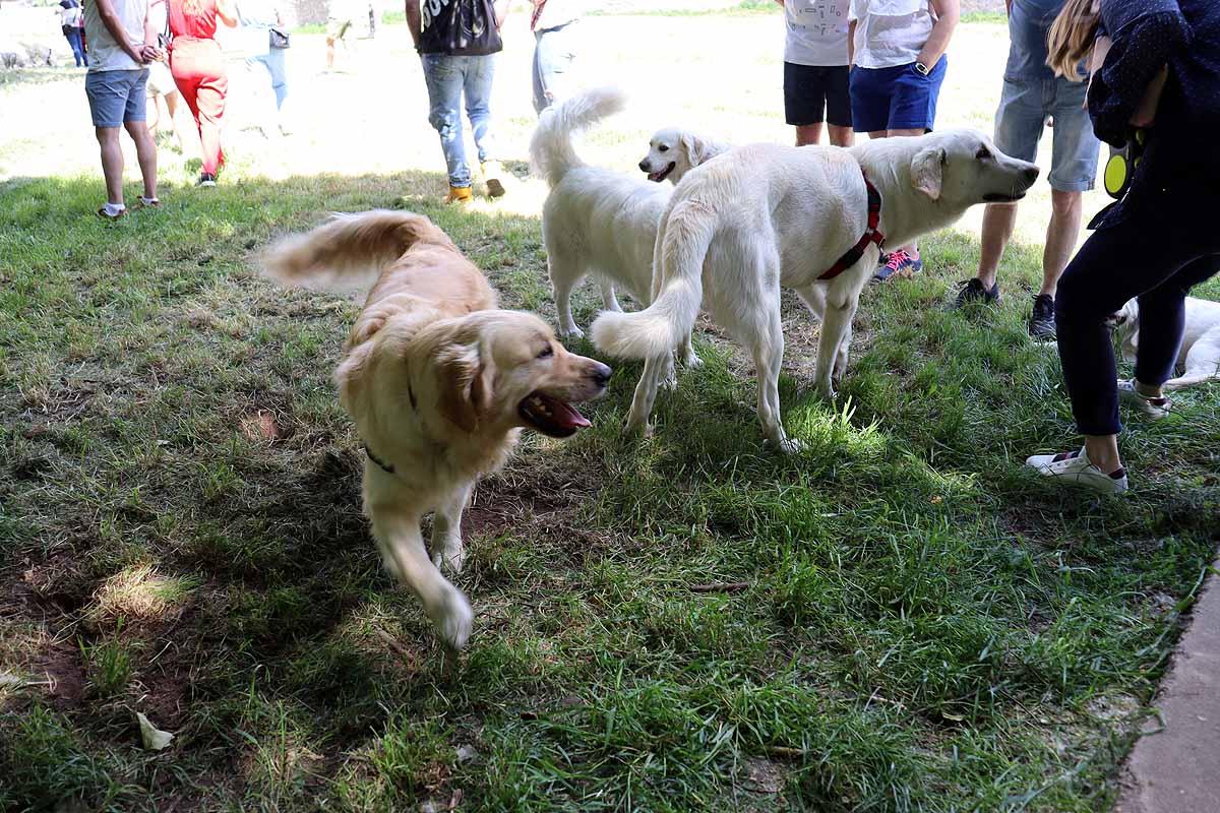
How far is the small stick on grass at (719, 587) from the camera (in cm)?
264.3
